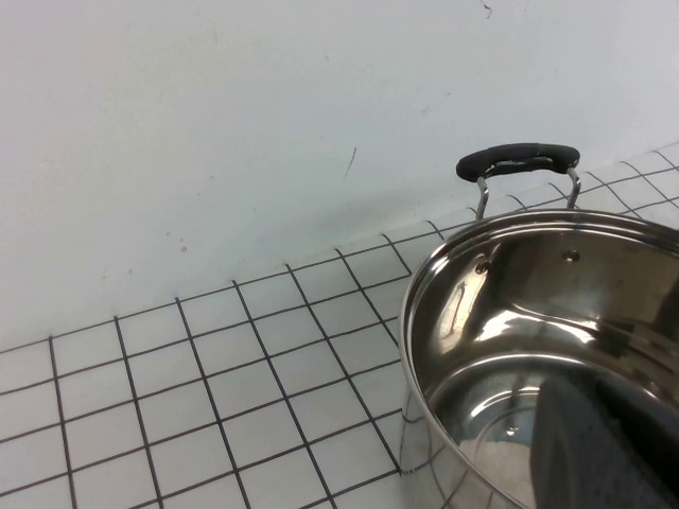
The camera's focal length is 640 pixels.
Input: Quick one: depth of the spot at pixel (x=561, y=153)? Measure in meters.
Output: Roughly 0.447 meters from the viewpoint.
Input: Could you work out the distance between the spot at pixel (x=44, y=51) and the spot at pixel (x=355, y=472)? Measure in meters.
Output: Around 0.334 meters.
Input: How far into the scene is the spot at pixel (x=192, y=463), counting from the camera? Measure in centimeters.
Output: Depth: 43.6 centimeters.
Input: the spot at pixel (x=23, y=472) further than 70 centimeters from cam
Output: No
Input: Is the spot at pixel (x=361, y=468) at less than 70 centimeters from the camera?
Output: Yes
